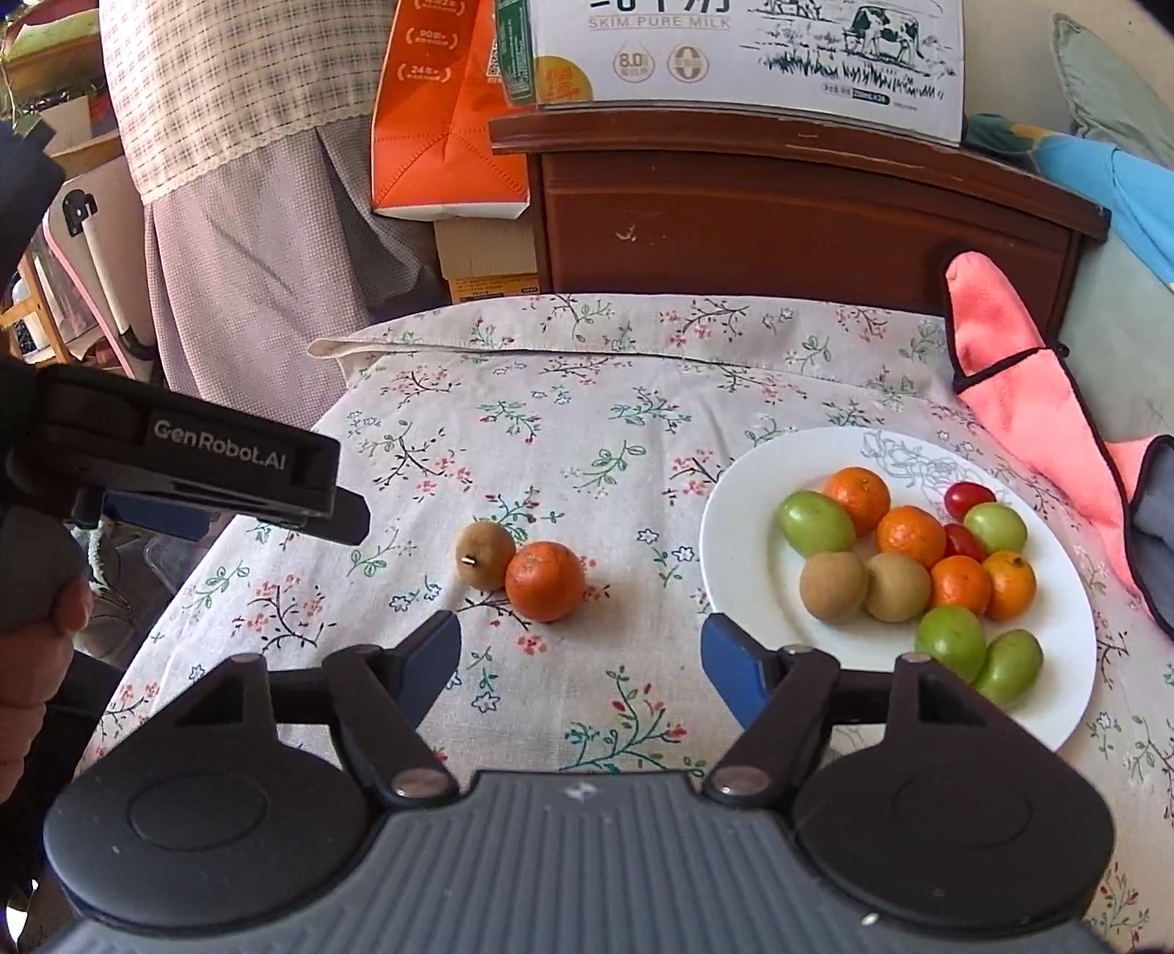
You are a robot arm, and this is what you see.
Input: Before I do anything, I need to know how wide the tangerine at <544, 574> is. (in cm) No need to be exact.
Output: Probably around 3 centimeters.
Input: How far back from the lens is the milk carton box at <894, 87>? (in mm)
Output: I'd estimate 286 millimeters.
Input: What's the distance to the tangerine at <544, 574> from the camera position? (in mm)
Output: The camera is 209 millimeters from the tangerine at <544, 574>.
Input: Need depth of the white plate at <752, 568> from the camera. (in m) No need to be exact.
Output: Depth: 0.22 meters.
